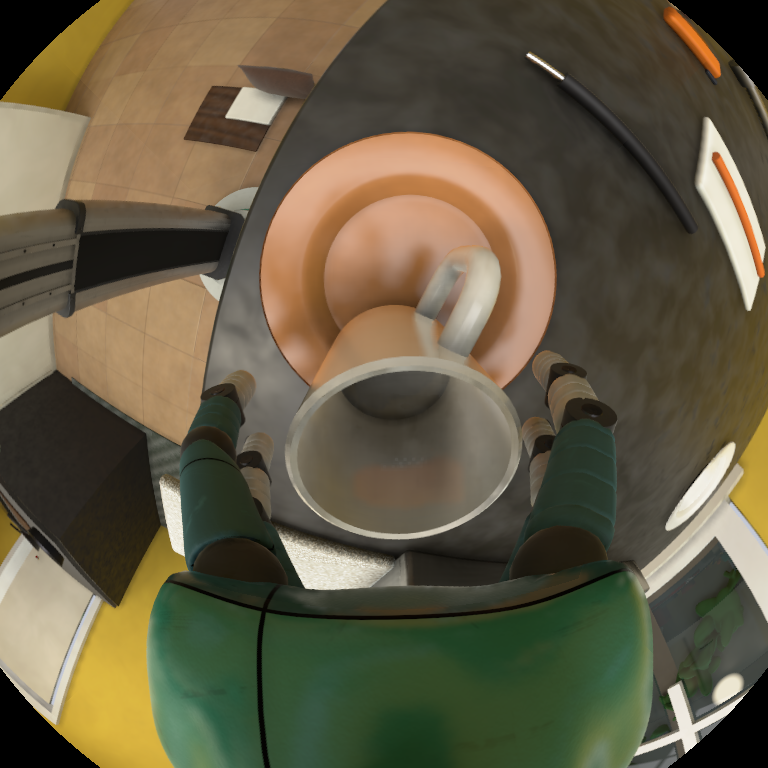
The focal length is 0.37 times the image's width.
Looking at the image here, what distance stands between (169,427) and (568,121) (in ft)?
6.012

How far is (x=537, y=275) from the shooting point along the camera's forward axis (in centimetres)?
15.0

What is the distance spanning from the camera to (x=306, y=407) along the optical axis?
7.8 centimetres

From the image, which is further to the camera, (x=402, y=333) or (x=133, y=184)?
(x=133, y=184)

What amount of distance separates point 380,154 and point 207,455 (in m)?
0.159

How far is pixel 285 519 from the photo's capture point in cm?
26.4

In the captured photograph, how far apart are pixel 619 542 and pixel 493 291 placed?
1.937 feet

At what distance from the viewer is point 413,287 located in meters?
0.165

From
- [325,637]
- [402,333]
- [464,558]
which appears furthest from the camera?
[464,558]

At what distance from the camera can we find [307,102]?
0.113m

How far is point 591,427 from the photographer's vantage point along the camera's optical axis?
0.061 meters

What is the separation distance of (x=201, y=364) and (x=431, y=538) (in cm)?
126.2

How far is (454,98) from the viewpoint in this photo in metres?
0.113

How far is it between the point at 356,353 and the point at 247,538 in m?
0.058

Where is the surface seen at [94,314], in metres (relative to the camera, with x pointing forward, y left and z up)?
(0.978, 1.601, 0.384)

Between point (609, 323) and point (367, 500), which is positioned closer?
point (367, 500)

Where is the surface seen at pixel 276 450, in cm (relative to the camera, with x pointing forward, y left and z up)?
(22.3, 8.9, -5.5)

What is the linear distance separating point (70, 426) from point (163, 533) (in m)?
1.254

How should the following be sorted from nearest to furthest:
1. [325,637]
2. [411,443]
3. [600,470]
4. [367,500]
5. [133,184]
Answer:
[325,637] → [600,470] → [367,500] → [411,443] → [133,184]

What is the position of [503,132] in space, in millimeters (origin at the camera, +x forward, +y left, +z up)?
(122, -76, 160)

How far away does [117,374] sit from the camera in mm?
1139

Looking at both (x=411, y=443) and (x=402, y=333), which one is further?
(x=411, y=443)

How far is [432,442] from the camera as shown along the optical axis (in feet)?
0.496
